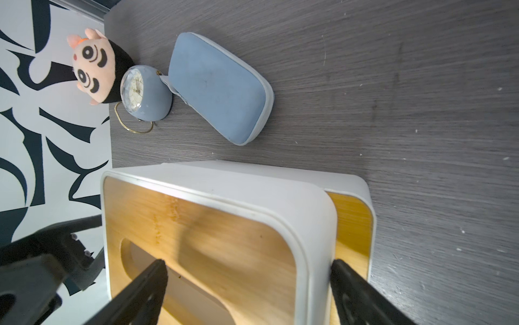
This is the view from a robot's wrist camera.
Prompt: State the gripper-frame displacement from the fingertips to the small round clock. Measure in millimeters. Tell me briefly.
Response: 170 millimetres left, 47 millimetres up and 246 millimetres forward from the fingertips.

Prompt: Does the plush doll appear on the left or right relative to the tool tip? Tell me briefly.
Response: I'm going with left.

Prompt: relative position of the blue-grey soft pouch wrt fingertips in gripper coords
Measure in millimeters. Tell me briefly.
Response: I'd say 42 millimetres left, 70 millimetres up and 177 millimetres forward.

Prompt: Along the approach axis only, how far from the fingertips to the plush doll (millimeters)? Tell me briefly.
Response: Around 305 millimetres forward.

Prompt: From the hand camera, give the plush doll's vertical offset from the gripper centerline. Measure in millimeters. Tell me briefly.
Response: Offset is 96 millimetres up.

